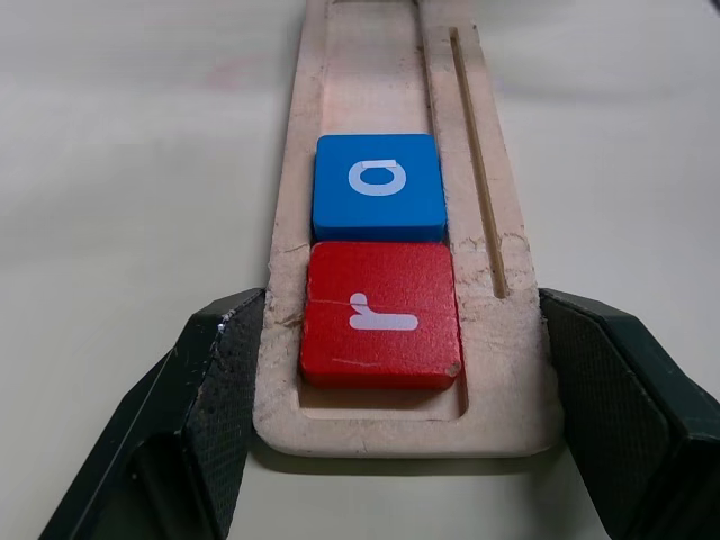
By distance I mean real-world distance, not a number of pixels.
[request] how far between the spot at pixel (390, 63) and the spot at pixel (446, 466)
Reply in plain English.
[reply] Roughly 12.6 centimeters.
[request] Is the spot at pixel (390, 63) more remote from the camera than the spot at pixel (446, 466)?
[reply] yes
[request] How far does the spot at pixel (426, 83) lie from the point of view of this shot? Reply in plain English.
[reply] Roughly 14.3 centimeters from the viewpoint.
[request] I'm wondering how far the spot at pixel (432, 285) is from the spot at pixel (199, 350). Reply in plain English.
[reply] I'd say 4.8 centimeters.
